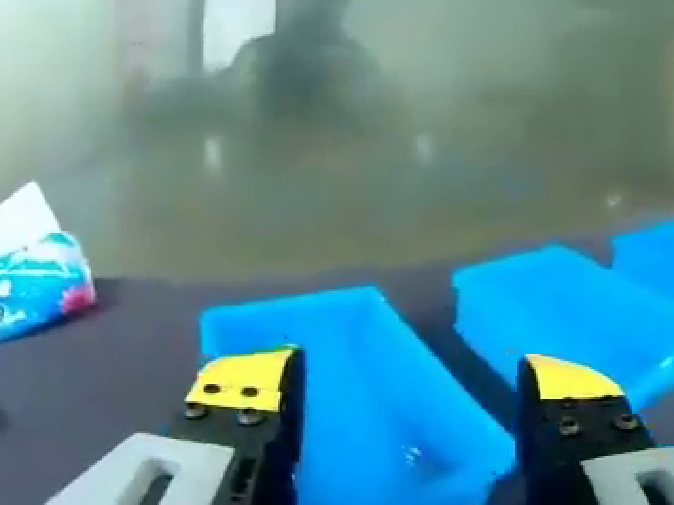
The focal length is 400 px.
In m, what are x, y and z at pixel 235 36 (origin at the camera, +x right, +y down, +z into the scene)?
(-0.098, -0.184, 0.313)

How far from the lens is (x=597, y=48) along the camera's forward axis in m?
0.375

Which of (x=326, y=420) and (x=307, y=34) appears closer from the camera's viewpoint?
(x=326, y=420)

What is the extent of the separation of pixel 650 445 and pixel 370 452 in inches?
6.78

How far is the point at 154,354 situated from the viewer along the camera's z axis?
0.285m

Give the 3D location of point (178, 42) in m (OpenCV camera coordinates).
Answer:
(-0.151, -0.177, 0.305)

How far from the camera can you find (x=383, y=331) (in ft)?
0.796

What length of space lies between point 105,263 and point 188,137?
0.544 ft

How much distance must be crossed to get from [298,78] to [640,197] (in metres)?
0.542

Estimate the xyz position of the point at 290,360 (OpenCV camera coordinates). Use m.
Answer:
(-0.013, 0.029, 0.105)

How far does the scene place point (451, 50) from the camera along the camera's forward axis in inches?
13.85

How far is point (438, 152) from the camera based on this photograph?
1.306 feet

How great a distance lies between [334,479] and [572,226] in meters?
0.462

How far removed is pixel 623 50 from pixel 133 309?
649 mm

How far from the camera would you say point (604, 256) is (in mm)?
397

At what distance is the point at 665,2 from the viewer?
0.355 m

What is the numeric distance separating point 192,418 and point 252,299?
0.290 meters

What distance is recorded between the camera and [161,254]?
1.268 feet

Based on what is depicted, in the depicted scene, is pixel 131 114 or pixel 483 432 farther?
pixel 131 114

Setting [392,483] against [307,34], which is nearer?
[392,483]

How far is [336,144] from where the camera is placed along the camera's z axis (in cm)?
37.5

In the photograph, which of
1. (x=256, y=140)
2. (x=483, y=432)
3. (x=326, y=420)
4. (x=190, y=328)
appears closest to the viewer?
(x=483, y=432)

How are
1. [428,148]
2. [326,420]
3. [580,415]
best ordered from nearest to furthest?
[580,415] < [326,420] < [428,148]
